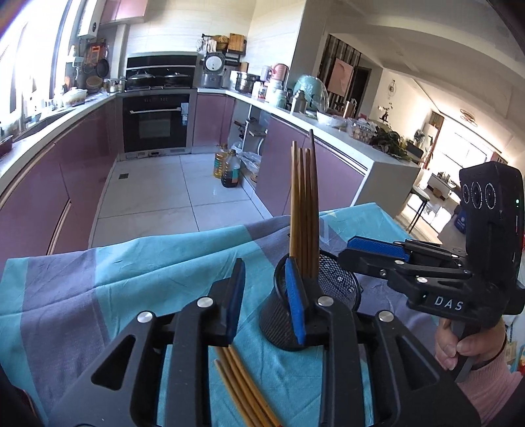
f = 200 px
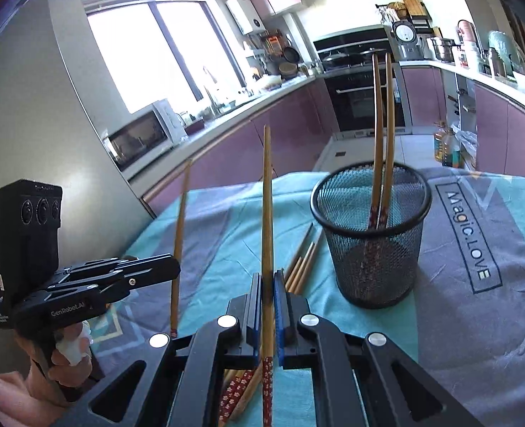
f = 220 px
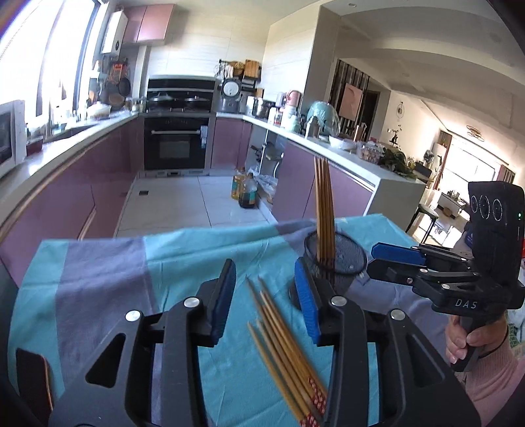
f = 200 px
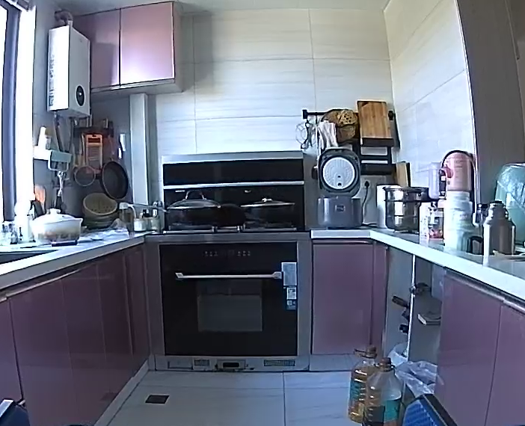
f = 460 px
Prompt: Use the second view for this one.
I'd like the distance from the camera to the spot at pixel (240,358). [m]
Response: Roughly 0.06 m

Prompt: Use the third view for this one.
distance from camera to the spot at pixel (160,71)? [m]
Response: Roughly 1.85 m

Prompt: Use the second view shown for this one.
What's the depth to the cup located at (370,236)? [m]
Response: Roughly 0.11 m

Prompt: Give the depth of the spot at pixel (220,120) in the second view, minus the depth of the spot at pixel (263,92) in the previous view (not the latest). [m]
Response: -1.24 m

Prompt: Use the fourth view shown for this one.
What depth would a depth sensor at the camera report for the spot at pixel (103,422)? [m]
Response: Roughly 1.70 m

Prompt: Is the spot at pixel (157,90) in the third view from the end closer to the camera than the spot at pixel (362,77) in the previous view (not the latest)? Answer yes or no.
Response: Yes

